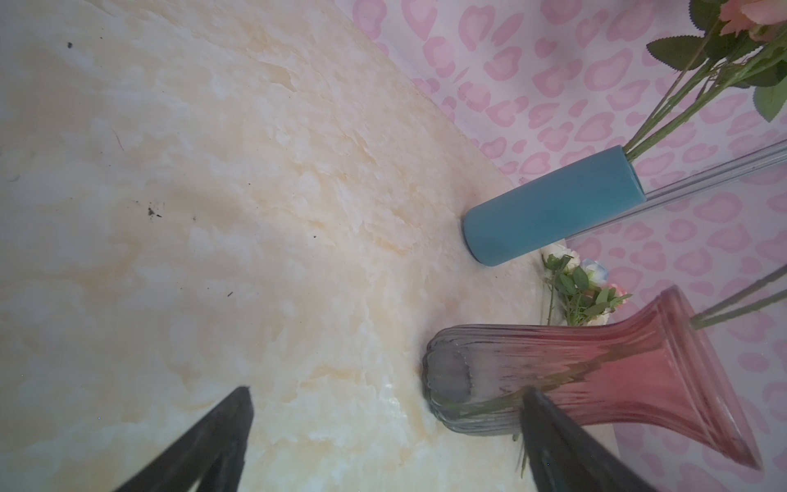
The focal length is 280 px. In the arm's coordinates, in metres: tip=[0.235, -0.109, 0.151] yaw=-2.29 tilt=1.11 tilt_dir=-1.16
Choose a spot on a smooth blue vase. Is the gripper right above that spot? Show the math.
Smooth blue vase: at (591, 190)
Where the gripper would land: (246, 404)
Gap right in the image ≈ 0.296 m
Gap up in the image ≈ 0.206 m
Image right, in the arm's axes = (cos(yaw), sin(yaw)) = (cos(-2.29), sin(-2.29)) = (-0.659, -0.752)
Image up, in the arm's axes = (-sin(yaw), cos(yaw)) = (0.752, -0.659)
Move = gap right * image right + gap up * image up = 0.296 * (-0.659, -0.752) + 0.206 * (0.752, -0.659) = (-0.040, -0.358) m
Target = tip + move = (0.235, -0.109) + (-0.040, -0.358) = (0.195, -0.467) m
Distance to move = sqrt((-0.040)^2 + (-0.358)^2) = 0.360 m
Lined up (within 0.02 m)? 0.360 >= 0.02, so no
